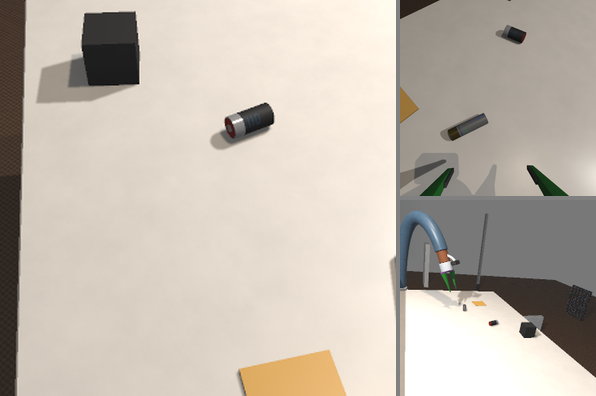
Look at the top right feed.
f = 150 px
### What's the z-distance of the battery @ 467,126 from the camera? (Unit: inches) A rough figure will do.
Around 10 inches

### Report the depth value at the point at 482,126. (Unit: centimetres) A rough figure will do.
Around 28 centimetres

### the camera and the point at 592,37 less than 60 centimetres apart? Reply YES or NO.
YES

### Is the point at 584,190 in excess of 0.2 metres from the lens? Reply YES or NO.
YES

